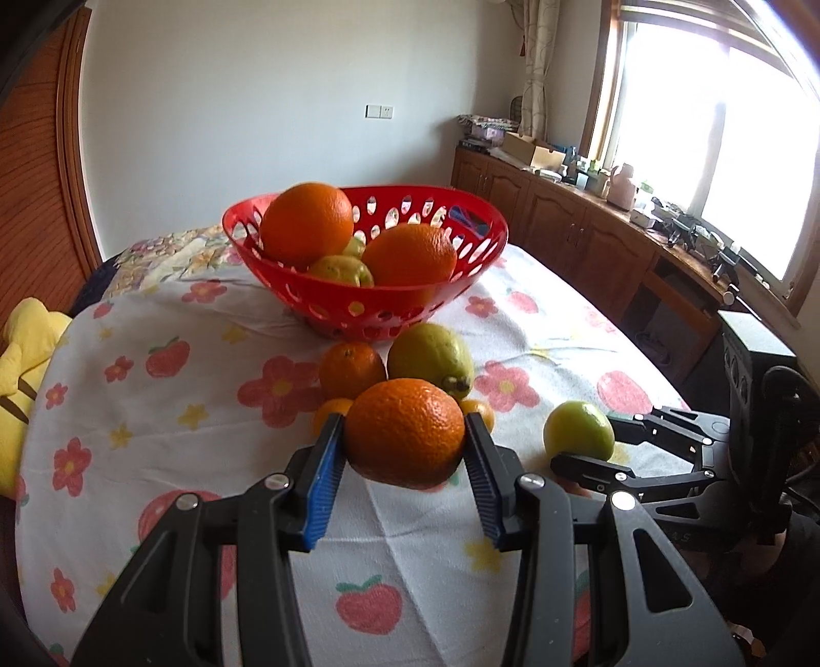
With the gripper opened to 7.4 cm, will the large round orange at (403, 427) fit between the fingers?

Yep

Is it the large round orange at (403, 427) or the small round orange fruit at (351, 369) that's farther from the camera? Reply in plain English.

The small round orange fruit.

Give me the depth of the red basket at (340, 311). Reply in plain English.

20.0 cm or so.

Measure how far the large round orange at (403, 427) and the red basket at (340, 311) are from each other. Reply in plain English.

Around 12.1 cm.

